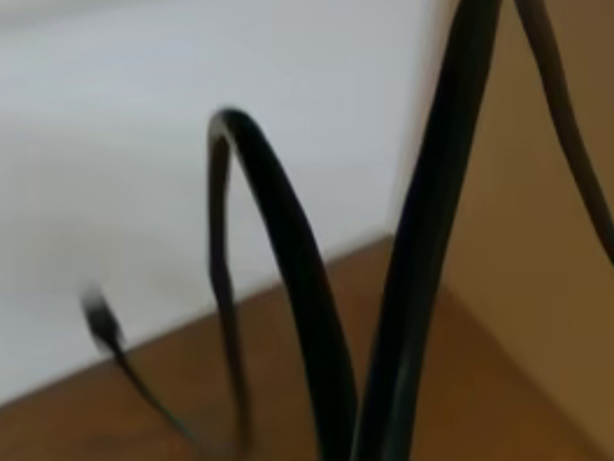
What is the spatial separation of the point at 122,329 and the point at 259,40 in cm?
29.2

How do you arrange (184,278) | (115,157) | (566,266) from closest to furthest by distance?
(115,157) < (566,266) < (184,278)

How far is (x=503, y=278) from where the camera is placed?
73.2 centimetres

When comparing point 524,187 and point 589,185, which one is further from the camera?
point 524,187

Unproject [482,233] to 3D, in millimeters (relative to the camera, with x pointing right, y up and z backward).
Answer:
(173, -4, -737)

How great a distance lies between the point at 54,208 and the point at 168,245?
0.118 metres

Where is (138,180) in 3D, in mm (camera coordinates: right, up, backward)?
(-133, 39, -606)

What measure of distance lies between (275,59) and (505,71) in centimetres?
19.2

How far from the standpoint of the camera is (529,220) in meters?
0.670

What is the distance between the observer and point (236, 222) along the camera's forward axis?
0.701 meters

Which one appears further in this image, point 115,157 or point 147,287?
point 147,287

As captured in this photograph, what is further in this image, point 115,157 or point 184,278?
point 184,278

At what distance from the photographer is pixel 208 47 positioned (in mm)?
573

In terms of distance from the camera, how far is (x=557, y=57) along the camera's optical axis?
0.552 meters

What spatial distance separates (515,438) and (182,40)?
461mm

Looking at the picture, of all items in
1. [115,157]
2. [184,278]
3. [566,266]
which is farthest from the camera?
[184,278]

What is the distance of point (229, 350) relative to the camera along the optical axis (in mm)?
744

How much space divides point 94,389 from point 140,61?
321mm

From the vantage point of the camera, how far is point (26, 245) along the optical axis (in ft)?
1.902

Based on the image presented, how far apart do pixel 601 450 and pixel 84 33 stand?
572mm

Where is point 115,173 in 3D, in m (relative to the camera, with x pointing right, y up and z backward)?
(-0.147, 0.043, -0.590)

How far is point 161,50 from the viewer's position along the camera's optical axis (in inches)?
21.71

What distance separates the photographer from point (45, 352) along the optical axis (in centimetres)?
66.1
